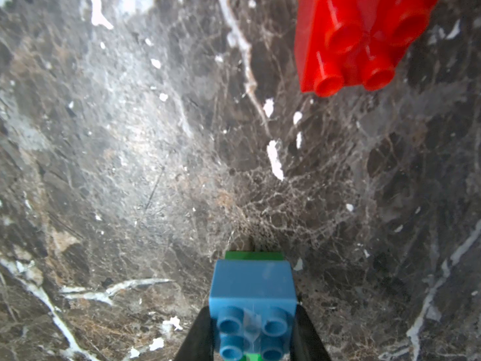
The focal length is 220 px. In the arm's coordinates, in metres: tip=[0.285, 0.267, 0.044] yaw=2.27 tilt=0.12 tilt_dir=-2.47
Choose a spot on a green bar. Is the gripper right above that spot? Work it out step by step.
Green bar: at (236, 253)
Going straight down, the gripper lands at: (249, 317)
Offset right in the picture ~ -0.006 m
Offset up in the picture ~ 0.009 m
Picture right, in the arm's axes = (cos(yaw), sin(yaw)) = (cos(2.27), sin(2.27)) = (-0.644, 0.765)
Picture up, in the arm's axes = (-sin(yaw), cos(yaw)) = (-0.765, -0.644)
Move = offset right * picture right + offset up * picture up = -0.006 * (-0.644, 0.765) + 0.009 * (-0.765, -0.644) = (-0.003, -0.010) m
New position = tip + move = (0.285, 0.267) + (-0.003, -0.010) = (0.282, 0.257) m
Length of the move = sqrt((-0.003)**2 + (-0.010)**2) = 0.010 m
Lined up (within 0.02 m)? 0.010 < 0.02, so yes
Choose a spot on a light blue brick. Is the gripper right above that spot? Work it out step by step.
Light blue brick: at (252, 293)
Going straight down, the gripper lands at: (249, 317)
Offset right in the picture ~ 0.001 m
Offset up in the picture ~ 0.019 m
Picture right, in the arm's axes = (cos(yaw), sin(yaw)) = (cos(2.27), sin(2.27)) = (-0.644, 0.765)
Picture up, in the arm's axes = (-sin(yaw), cos(yaw)) = (-0.765, -0.644)
Move = offset right * picture right + offset up * picture up = 0.001 * (-0.644, 0.765) + 0.019 * (-0.765, -0.644) = (-0.015, -0.011) m
New position = tip + move = (0.285, 0.267) + (-0.015, -0.011) = (0.270, 0.256) m
Length of the move = sqrt((-0.015)**2 + (-0.011)**2) = 0.019 m
Lined up (within 0.02 m)? 0.019 < 0.02, so yes
